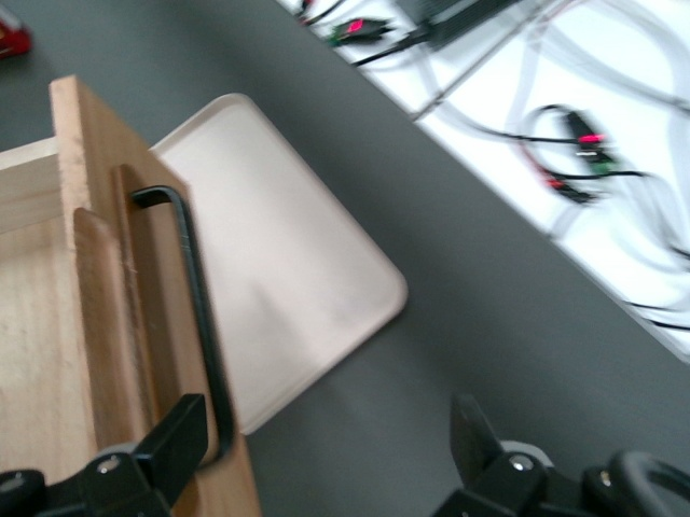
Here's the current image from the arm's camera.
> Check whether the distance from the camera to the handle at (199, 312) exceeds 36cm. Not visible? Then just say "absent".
no
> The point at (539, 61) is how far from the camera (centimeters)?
roughly 54.6cm
